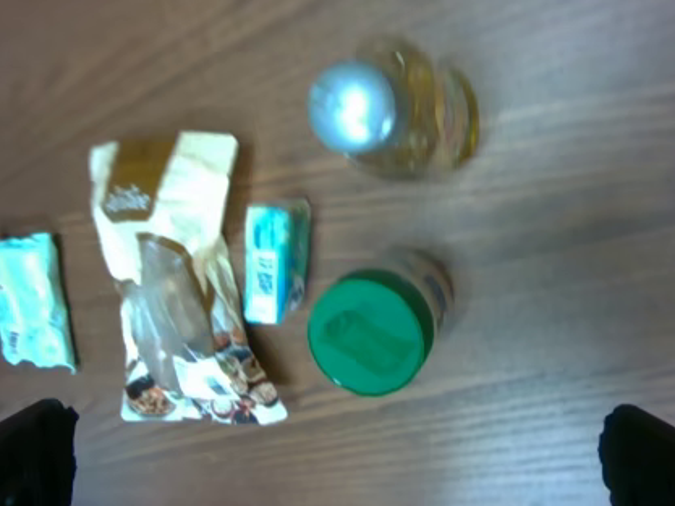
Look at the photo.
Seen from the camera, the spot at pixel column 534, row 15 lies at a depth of 0.291 metres.
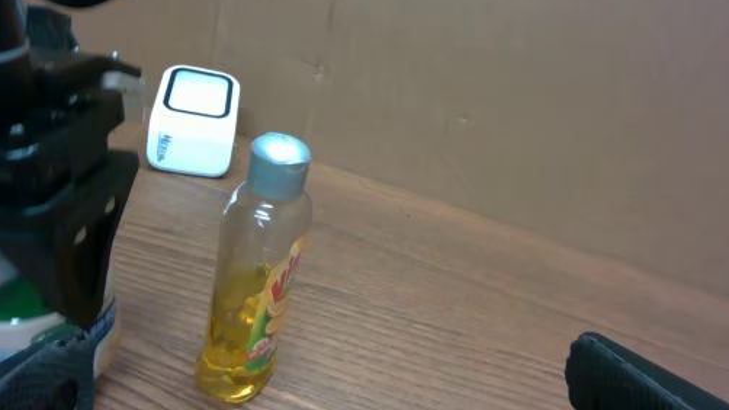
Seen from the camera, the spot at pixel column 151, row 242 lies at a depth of 0.399 metres.
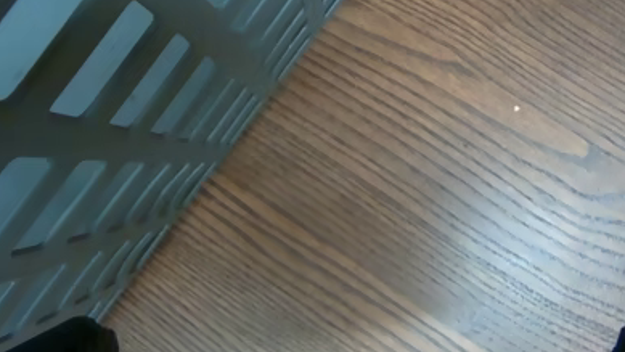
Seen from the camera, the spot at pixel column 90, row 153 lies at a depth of 0.143 metres.
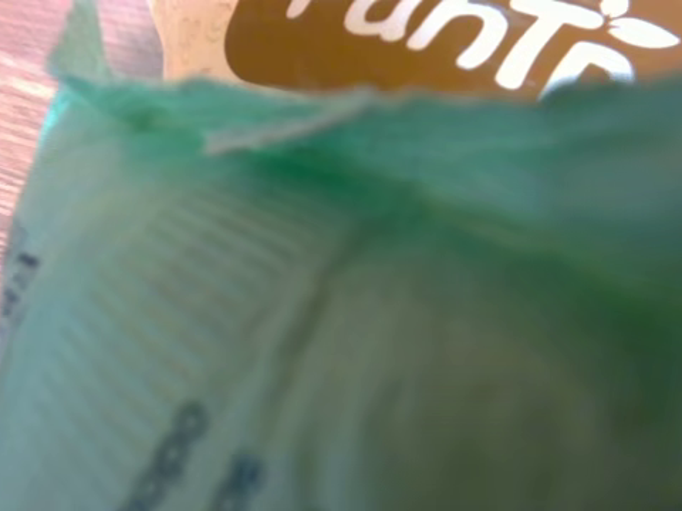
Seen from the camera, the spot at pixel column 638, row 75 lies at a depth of 0.235 metres.
